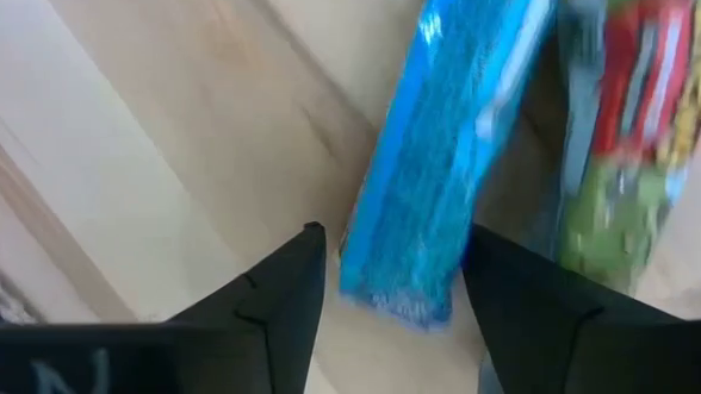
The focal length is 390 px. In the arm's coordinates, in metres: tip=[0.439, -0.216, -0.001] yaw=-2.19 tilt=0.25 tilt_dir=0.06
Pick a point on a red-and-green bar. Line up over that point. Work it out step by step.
Red-and-green bar: pixel (618, 122)
Spot straight below the gripper: (402, 242)
Gap right in the image: about 0.043 m
Gap up in the image: about 0.034 m
Image right, in the arm's axes = (cos(yaw), sin(yaw)) = (cos(-2.19), sin(-2.19)) = (-0.580, -0.814)
Image up, in the arm's axes = (-sin(yaw), cos(yaw)) = (0.814, -0.580)
Move = gap right * image right + gap up * image up = 0.043 * (-0.580, -0.814) + 0.034 * (0.814, -0.580) = (0.003, -0.055) m
New position = tip + move = (0.439, -0.216) + (0.003, -0.055) = (0.442, -0.271) m
Length of the move = sqrt(0.003^2 + (-0.055)^2) = 0.055 m
Lined up to begin with (within 0.02 m)? 0.055 >= 0.02, so no
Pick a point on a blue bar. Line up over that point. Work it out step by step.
Blue bar: pixel (445, 168)
Spot straight below the gripper: (402, 242)
Gap right in the image: about 0.011 m
Gap up in the image: about 0.024 m
Image right, in the arm's axes = (cos(yaw), sin(yaw)) = (cos(-2.19), sin(-2.19)) = (-0.580, -0.814)
Image up, in the arm's axes = (-sin(yaw), cos(yaw)) = (0.814, -0.580)
Move = gap right * image right + gap up * image up = 0.011 * (-0.580, -0.814) + 0.024 * (0.814, -0.580) = (0.013, -0.023) m
New position = tip + move = (0.439, -0.216) + (0.013, -0.023) = (0.452, -0.239) m
Length of the move = sqrt(0.013^2 + (-0.023)^2) = 0.026 m
Lined up to begin with (within 0.02 m)? 0.026 >= 0.02, so no
